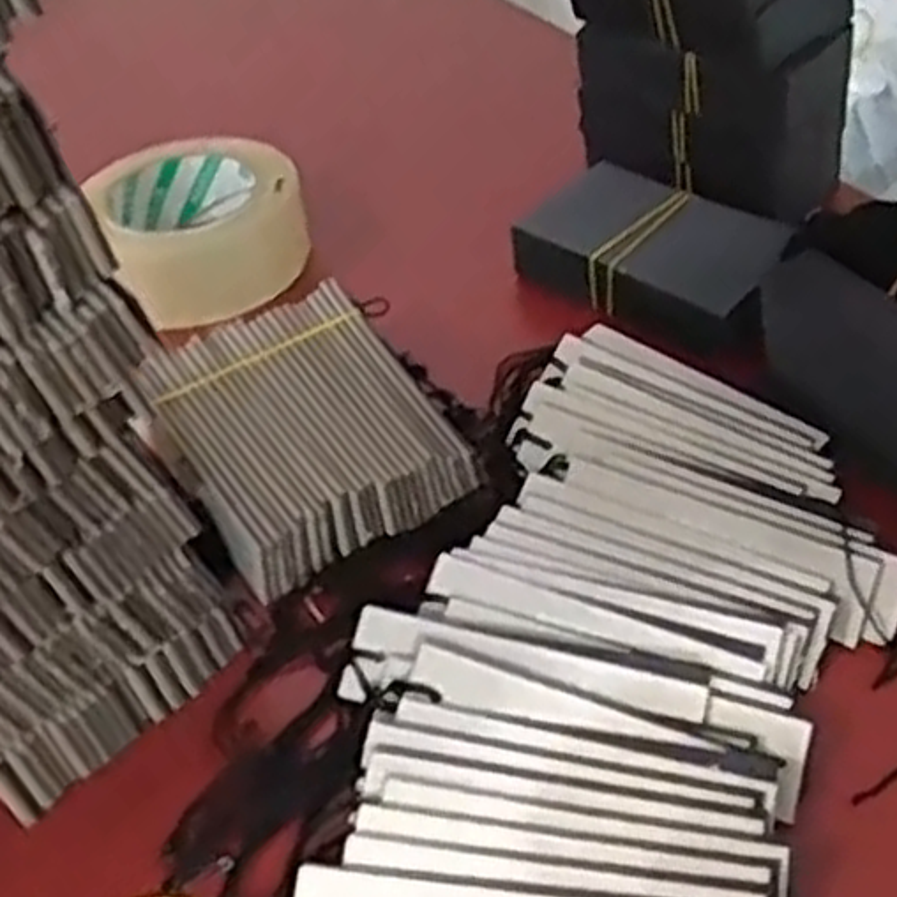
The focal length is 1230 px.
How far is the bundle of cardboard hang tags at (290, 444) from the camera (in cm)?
52.1
